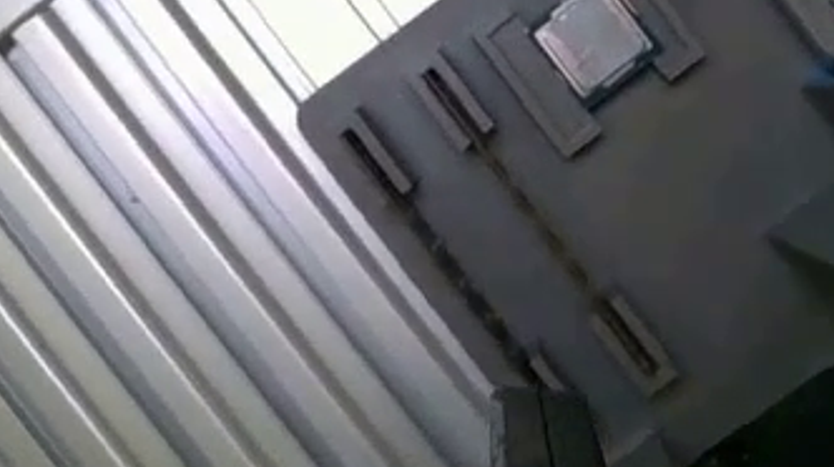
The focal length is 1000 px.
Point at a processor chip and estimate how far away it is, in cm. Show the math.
Pixel: (594, 38)
Endpoints: (565, 0), (623, 78)
Span in pixels = √((623 − 565)² + (78 − 0)²) = 97 px
Actual span ≈ 3.5 cm
Depth = focal length × actual span ÷ span in pixels = 1000 × 3.5 ÷ 97 = 36.1 cm
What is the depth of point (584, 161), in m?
0.369
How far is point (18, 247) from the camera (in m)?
0.378
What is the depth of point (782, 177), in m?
0.370
